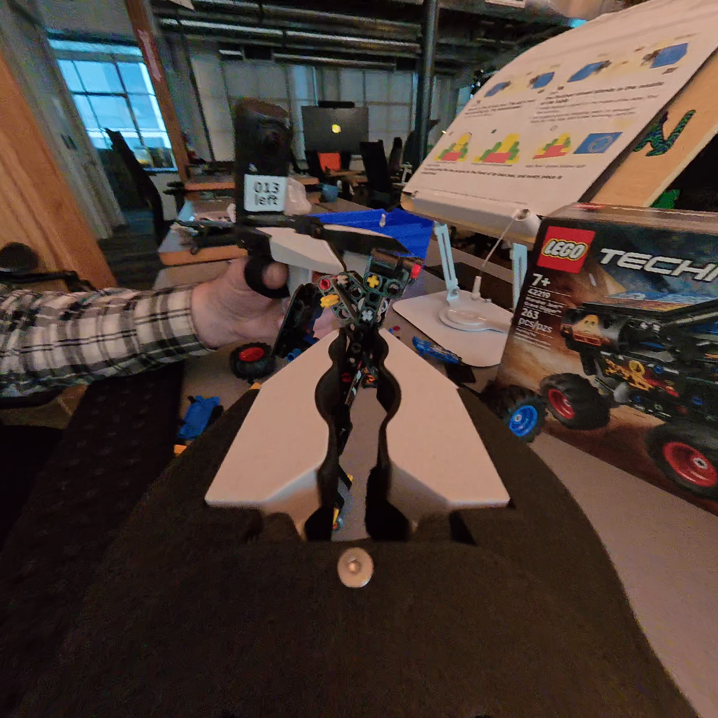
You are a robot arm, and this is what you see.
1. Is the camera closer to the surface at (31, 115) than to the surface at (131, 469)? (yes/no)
No.
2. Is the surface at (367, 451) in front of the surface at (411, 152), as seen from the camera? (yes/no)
Yes.
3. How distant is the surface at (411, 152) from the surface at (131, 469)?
137.7 inches.
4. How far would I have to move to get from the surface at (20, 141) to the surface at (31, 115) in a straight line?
4.2 inches.
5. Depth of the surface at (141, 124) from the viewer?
192.0 inches.
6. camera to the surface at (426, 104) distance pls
39.1 inches.
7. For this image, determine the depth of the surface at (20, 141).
21.2 inches.
